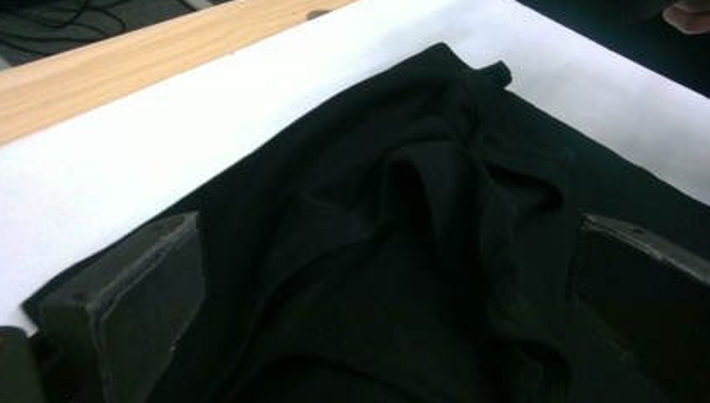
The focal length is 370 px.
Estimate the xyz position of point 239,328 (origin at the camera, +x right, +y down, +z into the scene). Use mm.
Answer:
(-52, 58, 167)

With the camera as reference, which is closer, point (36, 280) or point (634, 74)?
point (36, 280)

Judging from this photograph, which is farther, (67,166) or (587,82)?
(587,82)

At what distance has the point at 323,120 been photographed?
10.07 inches

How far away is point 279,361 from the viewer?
172mm

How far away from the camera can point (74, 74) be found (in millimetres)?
287

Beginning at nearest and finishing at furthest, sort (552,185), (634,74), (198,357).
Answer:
1. (198,357)
2. (552,185)
3. (634,74)

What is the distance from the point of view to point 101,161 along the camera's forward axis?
0.221 metres

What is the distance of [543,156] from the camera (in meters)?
0.262

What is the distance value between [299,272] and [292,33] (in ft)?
0.826

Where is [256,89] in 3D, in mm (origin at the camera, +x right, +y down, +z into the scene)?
(-77, -88, 289)

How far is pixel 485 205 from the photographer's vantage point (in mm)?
198

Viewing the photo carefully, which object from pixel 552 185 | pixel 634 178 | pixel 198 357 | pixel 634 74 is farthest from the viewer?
pixel 634 74

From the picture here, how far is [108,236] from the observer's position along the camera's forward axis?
0.640ft

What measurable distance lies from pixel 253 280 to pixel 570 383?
17.5cm

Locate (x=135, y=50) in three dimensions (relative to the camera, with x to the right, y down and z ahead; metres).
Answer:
(-0.191, -0.131, 0.318)

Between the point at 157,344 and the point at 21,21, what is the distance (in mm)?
1710

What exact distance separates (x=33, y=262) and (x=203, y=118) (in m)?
0.130

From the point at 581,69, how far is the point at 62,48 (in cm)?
149.2

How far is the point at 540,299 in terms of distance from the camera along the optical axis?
0.225 meters

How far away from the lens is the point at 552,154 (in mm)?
264

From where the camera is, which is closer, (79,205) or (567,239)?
(79,205)

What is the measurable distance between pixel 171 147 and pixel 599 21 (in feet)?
1.915
